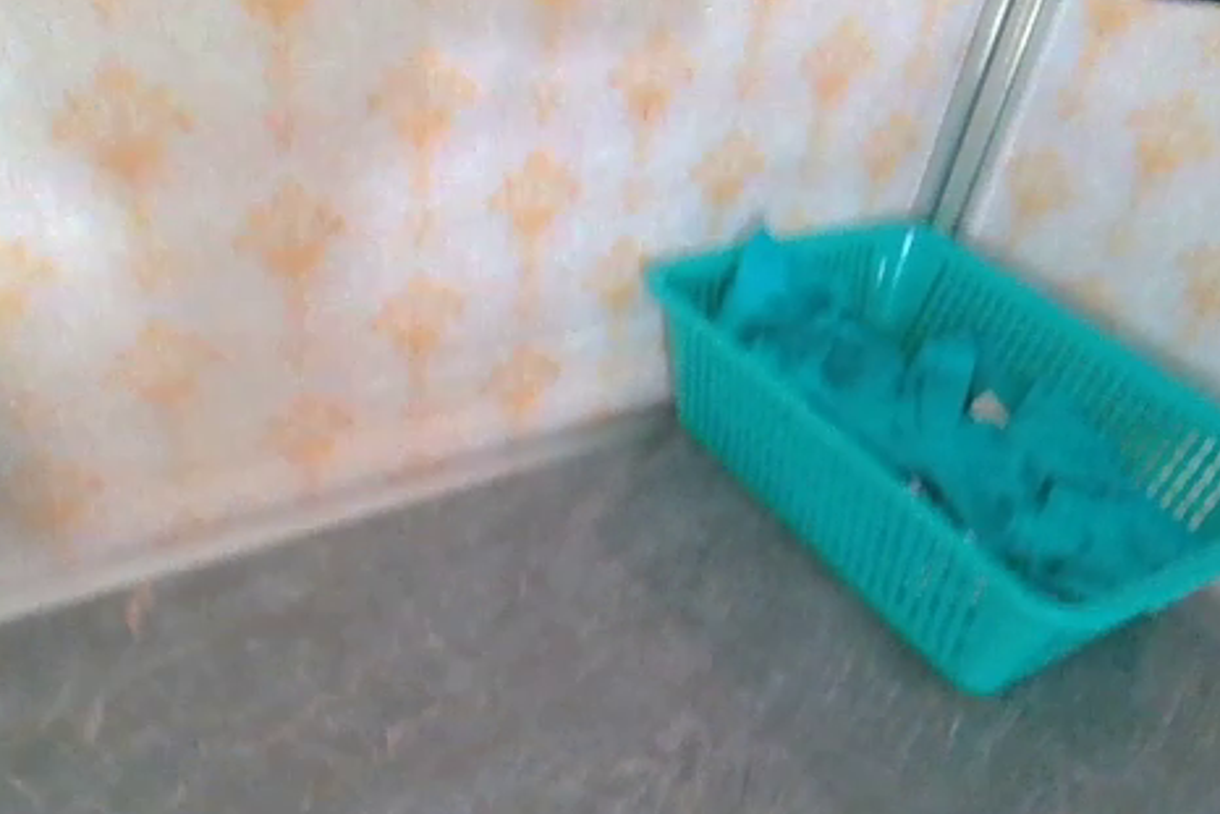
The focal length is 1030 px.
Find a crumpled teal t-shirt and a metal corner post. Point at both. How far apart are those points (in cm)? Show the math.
Crumpled teal t-shirt: at (951, 422), depth ≈ 69.5 cm
Metal corner post: at (1001, 58), depth ≈ 69.0 cm
Difference in the image plane ≈ 24.8 cm
Depth difference = 69.5 - 69.0 = 0.5 cm
Distance = √(difference in the image plane² + depth difference²) = √(24.8² + 0.5²) = 24.8 cm
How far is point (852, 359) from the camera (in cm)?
72.3
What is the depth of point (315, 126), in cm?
49.3
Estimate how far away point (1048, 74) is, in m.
0.686
